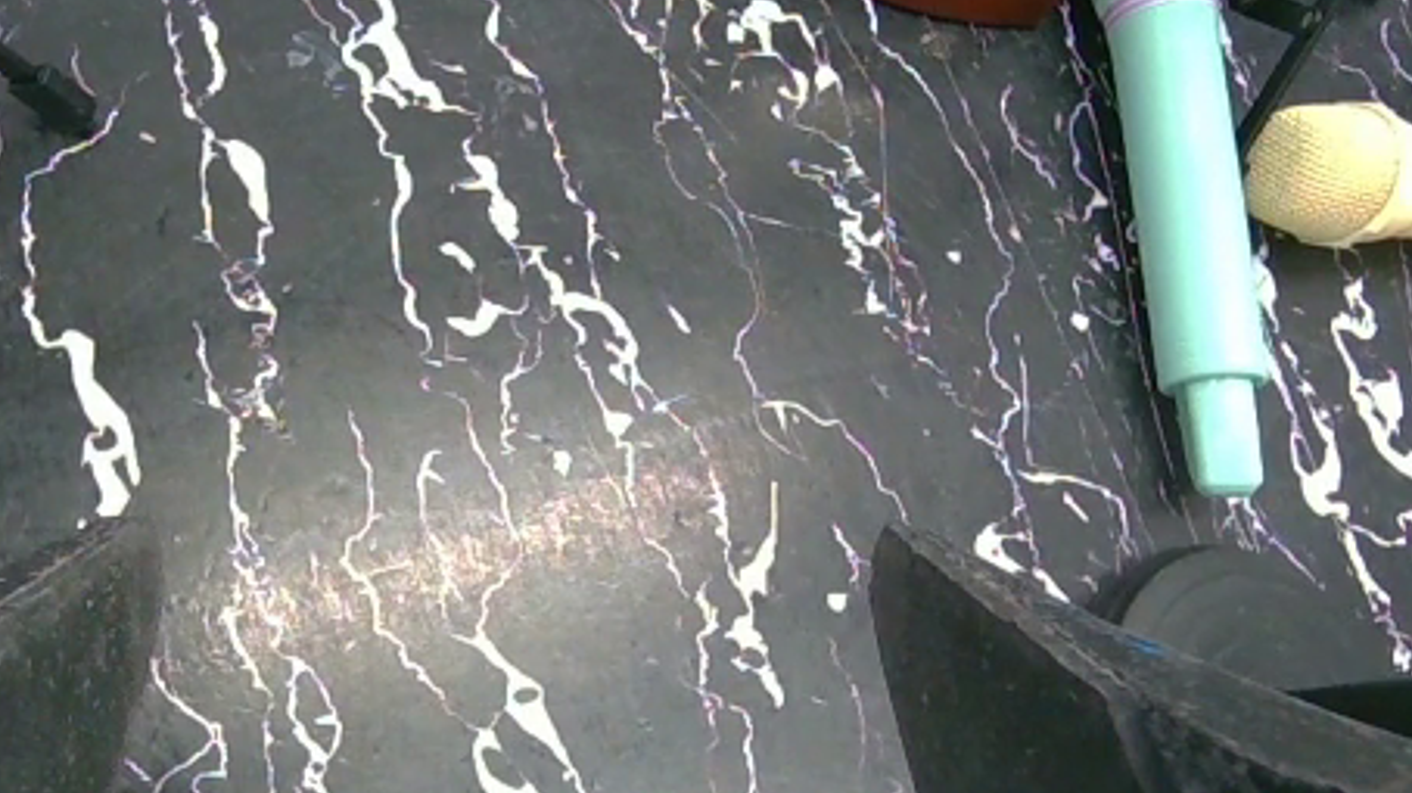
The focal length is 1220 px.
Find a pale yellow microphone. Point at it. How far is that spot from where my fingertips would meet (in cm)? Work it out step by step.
Where the fingertips would meet: at (515, 551), depth ~ 14.9 cm
Pale yellow microphone: at (1345, 175), depth ~ 39.8 cm
Ahead = object depth - fingertip depth = 39.8 - 14.9 = 24.9 cm
Right of the fingertips ~ 27.1 cm
Down from the fingertips ~ -9.3 cm
Straight-line distance = sqrt(ahead**2 + right**2 + down**2) = sqrt(24.9**2 + 27.1**2 + (-9.3)**2) = 38.0 cm
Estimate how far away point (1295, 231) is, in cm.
41.7
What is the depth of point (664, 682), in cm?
33.6
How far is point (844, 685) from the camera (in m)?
0.348
